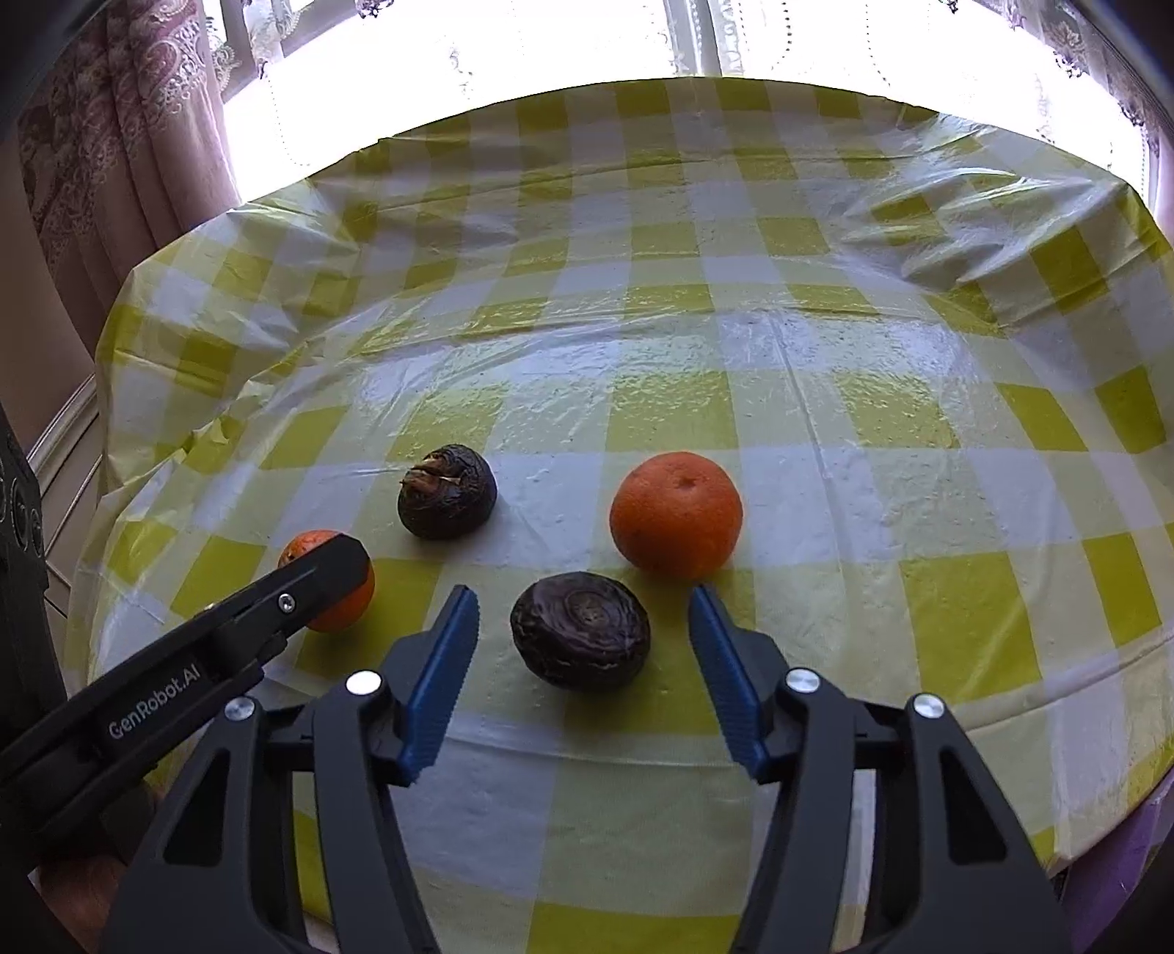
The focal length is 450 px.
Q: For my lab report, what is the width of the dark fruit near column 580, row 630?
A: about 0.038 m
